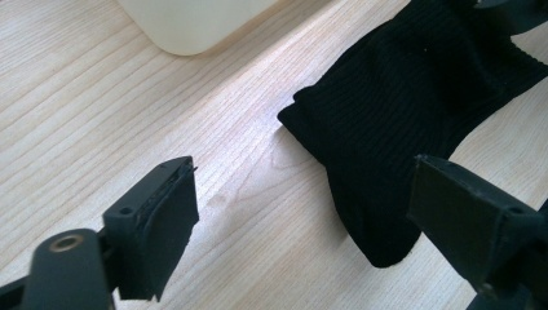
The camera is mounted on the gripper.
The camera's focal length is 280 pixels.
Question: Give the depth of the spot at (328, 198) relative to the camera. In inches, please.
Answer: 6.3in

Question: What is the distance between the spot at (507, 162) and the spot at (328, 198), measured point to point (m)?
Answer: 0.116m

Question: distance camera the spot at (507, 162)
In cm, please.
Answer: 17.2cm

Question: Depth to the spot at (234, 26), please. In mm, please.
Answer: 177mm

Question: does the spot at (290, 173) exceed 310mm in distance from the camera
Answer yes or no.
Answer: no

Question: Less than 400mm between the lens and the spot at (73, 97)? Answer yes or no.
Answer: yes

